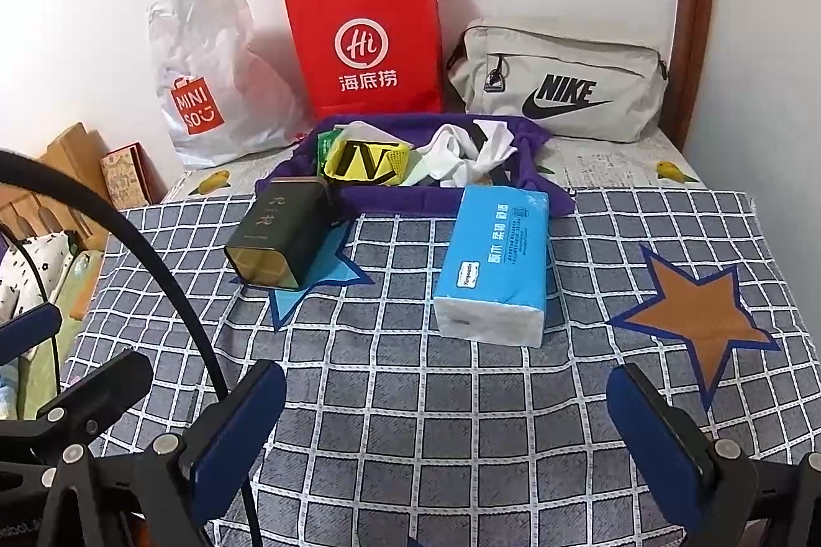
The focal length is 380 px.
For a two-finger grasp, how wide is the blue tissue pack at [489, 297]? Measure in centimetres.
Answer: Approximately 8.3 centimetres.
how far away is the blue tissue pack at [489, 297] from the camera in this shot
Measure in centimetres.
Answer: Approximately 28.8 centimetres.
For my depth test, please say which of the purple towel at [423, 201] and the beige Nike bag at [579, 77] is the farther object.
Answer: The beige Nike bag.
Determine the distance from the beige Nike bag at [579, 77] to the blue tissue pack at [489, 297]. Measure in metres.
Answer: Approximately 0.417 metres.
